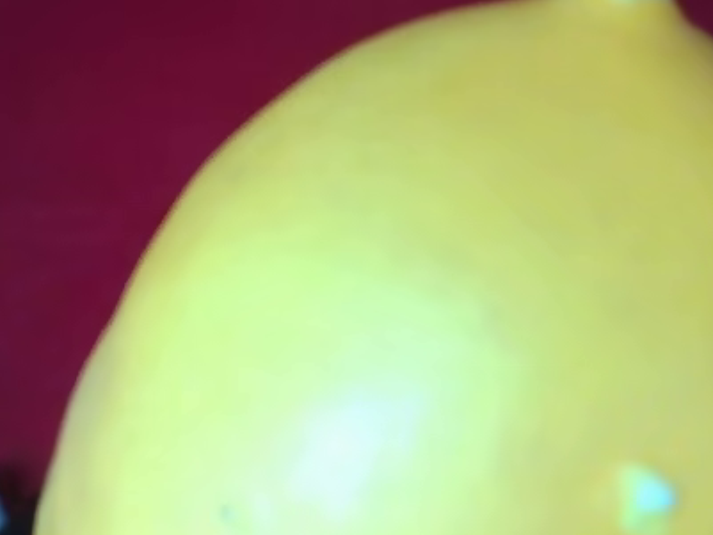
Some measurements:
dist the spot at pixel (x=80, y=96) to the spot at pixel (x=20, y=61) (cm)	1.6
the spot at pixel (x=306, y=64) camera range (cm)	24.6
distance camera to the spot at pixel (x=38, y=336) (cm)	26.6
distance camera to the spot at pixel (x=557, y=480) (cm)	6.5
range to the spot at pixel (x=80, y=96) (cm)	25.1
sensor-to-spot at pixel (x=20, y=61) distance (cm)	25.0
the spot at pixel (x=34, y=239) depth from viewpoint (cm)	26.0
